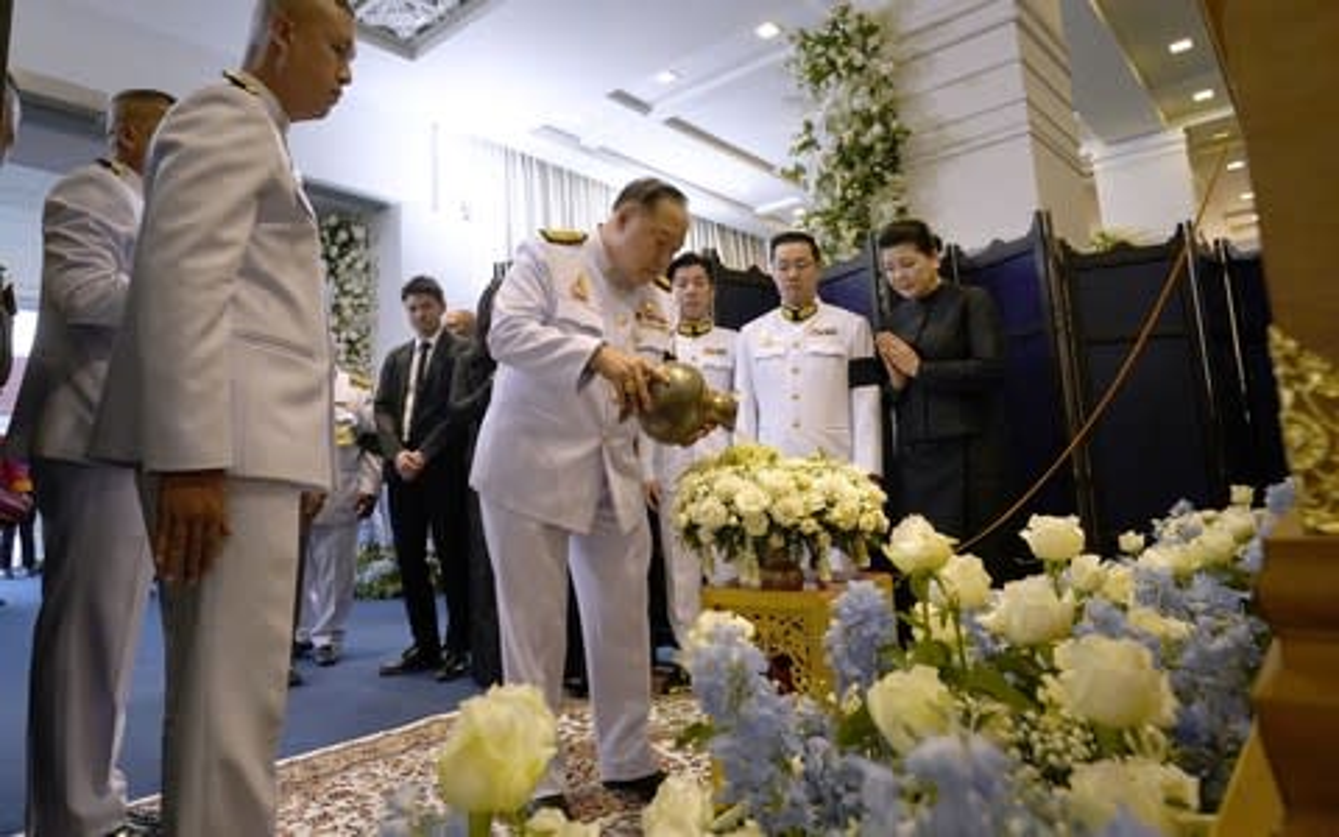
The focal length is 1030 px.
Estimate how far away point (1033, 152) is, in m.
5.234
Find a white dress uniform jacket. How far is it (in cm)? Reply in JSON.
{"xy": [224, 305], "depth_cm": 179.4}
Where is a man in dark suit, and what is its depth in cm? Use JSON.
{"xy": [425, 481], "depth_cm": 470.1}
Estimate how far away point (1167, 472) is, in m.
4.994
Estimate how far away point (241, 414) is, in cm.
180.9
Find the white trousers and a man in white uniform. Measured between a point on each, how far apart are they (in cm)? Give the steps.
White trousers: at (601, 626), depth ~ 275.0 cm
Man in white uniform: at (578, 464), depth ~ 262.0 cm
Offset across the image ~ 44.0 cm
Depth offset = 275.0 - 262.0 = 13.0 cm
Total distance = sqrt(offset across the image**2 + depth offset**2) = sqrt(44.0**2 + 13.0**2) = 45.9 cm
